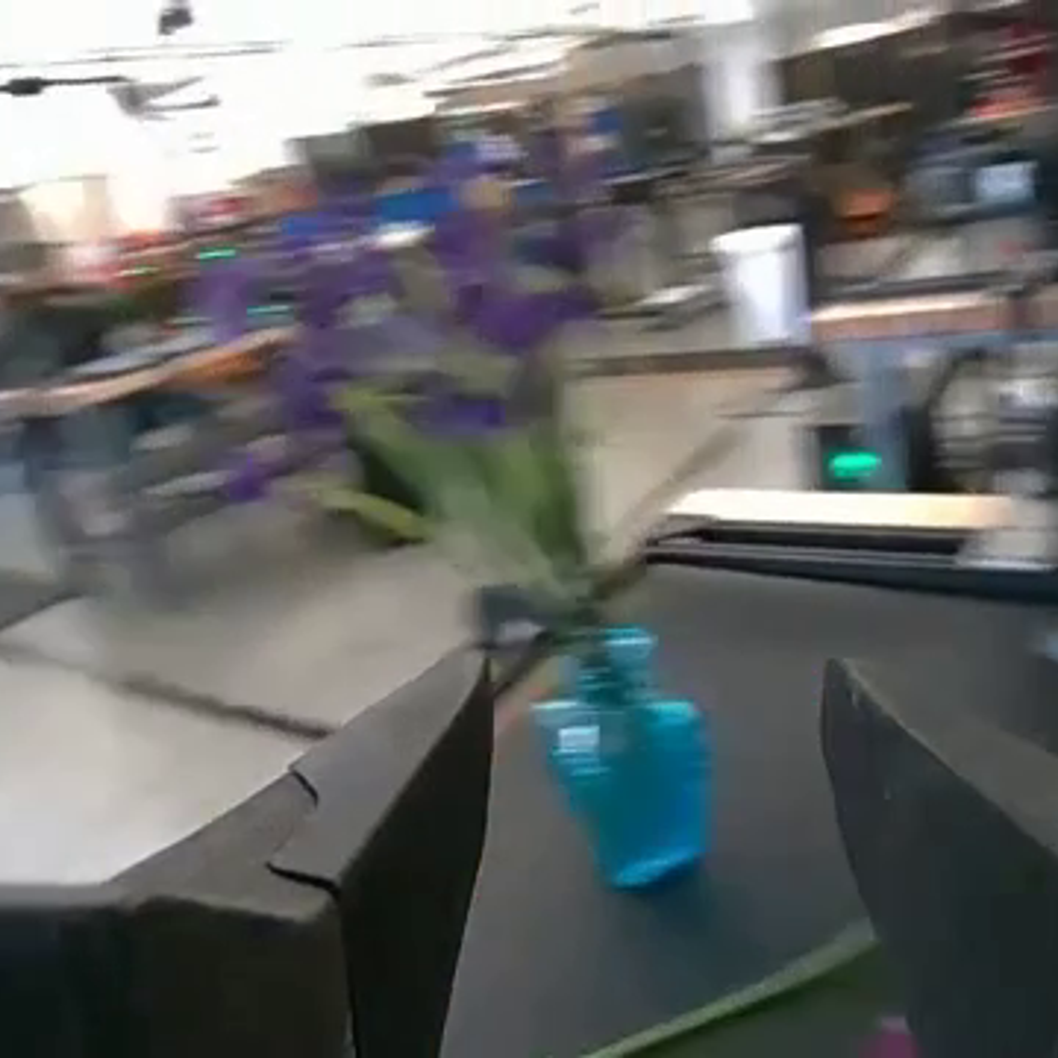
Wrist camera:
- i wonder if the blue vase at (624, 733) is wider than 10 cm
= no
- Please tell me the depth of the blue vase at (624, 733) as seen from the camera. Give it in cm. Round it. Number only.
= 48
